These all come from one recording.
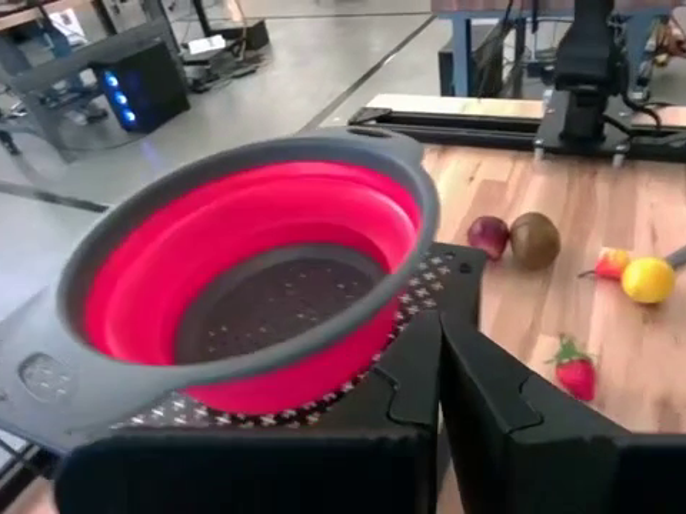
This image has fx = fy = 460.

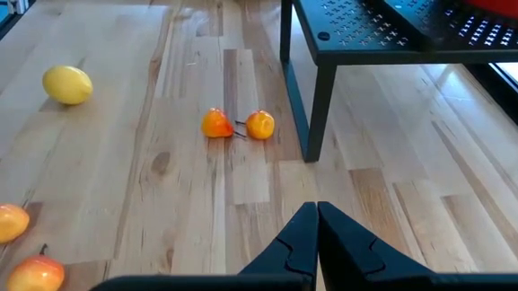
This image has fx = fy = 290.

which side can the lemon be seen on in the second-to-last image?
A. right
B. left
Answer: A.
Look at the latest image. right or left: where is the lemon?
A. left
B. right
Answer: A.
